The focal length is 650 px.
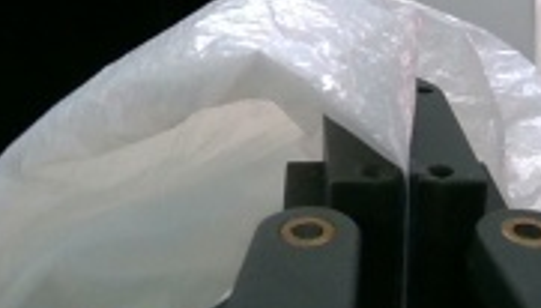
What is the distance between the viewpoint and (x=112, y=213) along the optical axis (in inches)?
5.89

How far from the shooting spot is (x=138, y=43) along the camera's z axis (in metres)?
1.687

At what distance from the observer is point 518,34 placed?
1736 mm

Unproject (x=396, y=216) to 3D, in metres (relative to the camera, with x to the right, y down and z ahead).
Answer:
(0.016, 0.008, 0.083)

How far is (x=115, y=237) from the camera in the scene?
0.489 ft

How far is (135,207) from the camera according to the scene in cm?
14.7

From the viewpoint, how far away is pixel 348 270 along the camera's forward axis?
0.217 feet

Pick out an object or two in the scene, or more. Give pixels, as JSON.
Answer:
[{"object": "film", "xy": [183, 148]}]

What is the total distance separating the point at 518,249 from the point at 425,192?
0.015m

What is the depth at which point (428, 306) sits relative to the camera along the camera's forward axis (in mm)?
84

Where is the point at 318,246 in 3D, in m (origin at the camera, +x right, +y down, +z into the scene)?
(0.005, 0.010, 0.070)

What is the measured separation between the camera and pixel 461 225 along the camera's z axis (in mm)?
81
